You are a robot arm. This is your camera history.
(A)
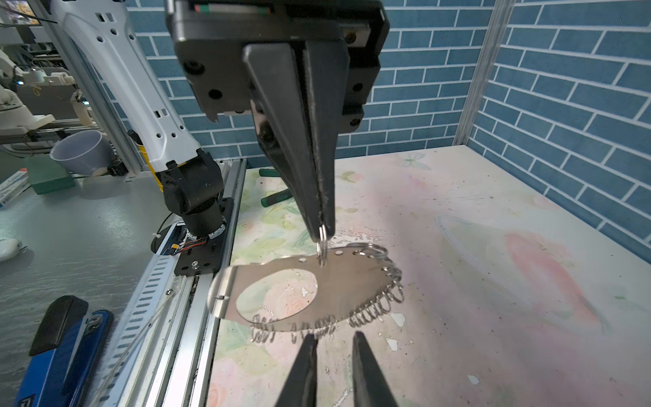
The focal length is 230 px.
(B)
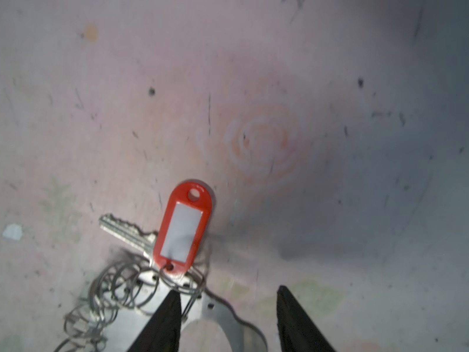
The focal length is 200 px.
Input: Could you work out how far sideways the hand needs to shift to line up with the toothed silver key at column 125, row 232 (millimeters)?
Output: Left by 55mm
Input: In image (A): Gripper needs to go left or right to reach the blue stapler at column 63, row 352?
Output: Left
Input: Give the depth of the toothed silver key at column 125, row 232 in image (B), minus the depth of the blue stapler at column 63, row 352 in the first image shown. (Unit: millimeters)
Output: -149mm
